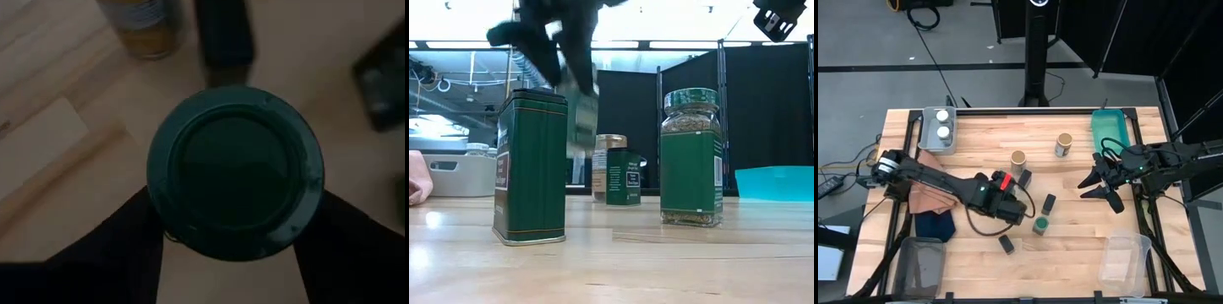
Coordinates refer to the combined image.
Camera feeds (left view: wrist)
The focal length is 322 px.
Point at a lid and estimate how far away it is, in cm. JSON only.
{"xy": [168, 223], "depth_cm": 8.0}
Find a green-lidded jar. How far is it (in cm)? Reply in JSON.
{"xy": [234, 173], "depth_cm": 8.0}
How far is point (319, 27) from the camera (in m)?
0.269
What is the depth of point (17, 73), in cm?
28.5
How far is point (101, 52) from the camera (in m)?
0.281
